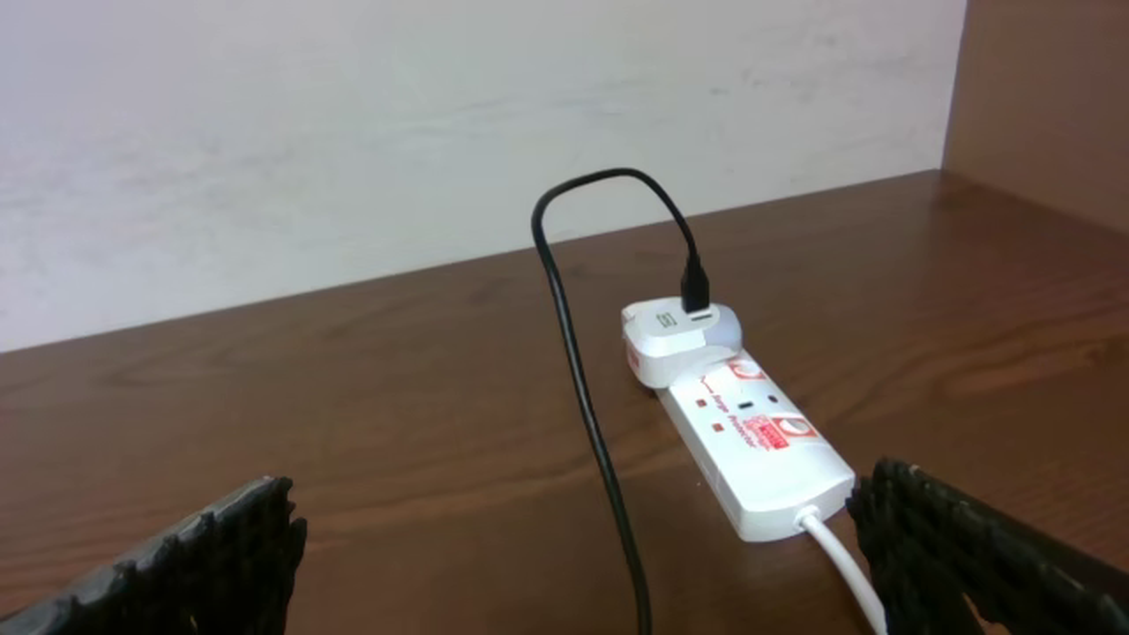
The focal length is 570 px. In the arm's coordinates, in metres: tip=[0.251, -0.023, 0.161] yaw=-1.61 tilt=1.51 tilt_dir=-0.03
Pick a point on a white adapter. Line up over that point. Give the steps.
White adapter: pixel (671, 336)
Going straight down, the gripper lands: below the image
Gap right in the image ≈ 0.052 m
Gap up in the image ≈ 0.228 m
Image right, in the arm's axes = (cos(yaw), sin(yaw)) = (cos(-1.61), sin(-1.61)) = (-0.039, -0.999)
Image up, in the arm's axes = (-sin(yaw), cos(yaw)) = (0.999, -0.039)
Move = gap right * image right + gap up * image up = 0.052 * (-0.039, -0.999) + 0.228 * (0.999, -0.039) = (0.226, -0.061) m
Target = tip + move = (0.251, -0.023) + (0.226, -0.061) = (0.477, -0.084) m
Length of the move = sqrt(0.226^2 + (-0.061)^2) = 0.234 m
Already lined up (within 0.02 m)? 0.234 >= 0.02, so no
